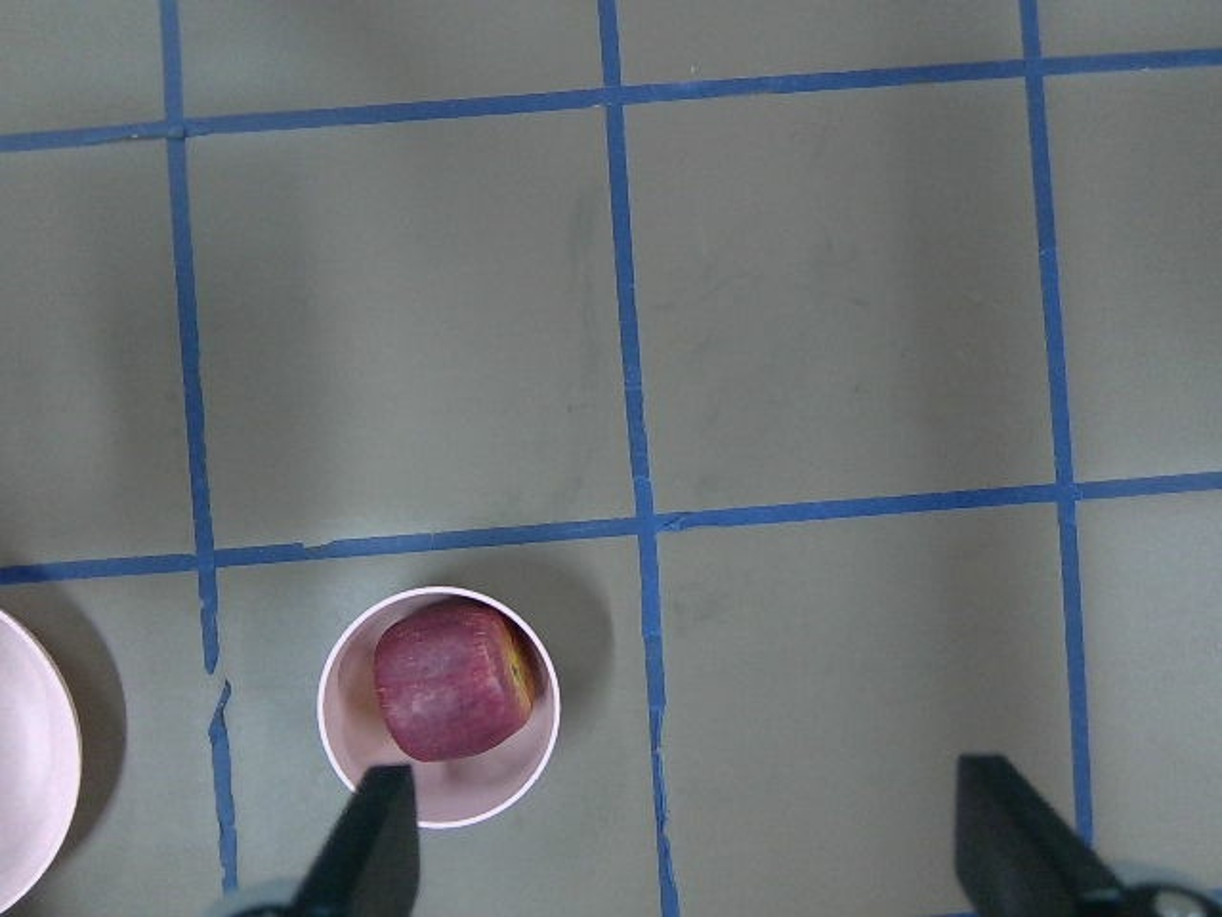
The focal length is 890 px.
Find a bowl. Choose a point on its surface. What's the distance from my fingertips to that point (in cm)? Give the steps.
Where the fingertips would meet: at (681, 780), depth: about 16.0 cm
Bowl: at (464, 791), depth: about 45.9 cm
Forward = object depth - fingertip depth = 45.9 - 16.0 = 29.9 cm
Right of the fingertips: about -8.9 cm
Down from the fingertips: about 11.3 cm
Distance = sqrt(forward^2 + right^2 + down^2) = sqrt(29.9^2 + (-8.9)^2 + 11.3^2) = 33.2 cm
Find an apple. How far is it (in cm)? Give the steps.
Location: (451, 667)
Opposite edges: (430, 605), (479, 754)
Size in pixels = sqrt((479 - 430)^2 + (754 - 605)^2) = 157 px
True size: about 7.7 cm
Depth = focal length * true size / size in pixels = 890 * 7.7 / 157 = 43.6 cm
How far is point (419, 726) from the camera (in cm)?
42.8
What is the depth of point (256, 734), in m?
0.49
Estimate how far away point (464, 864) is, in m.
0.49
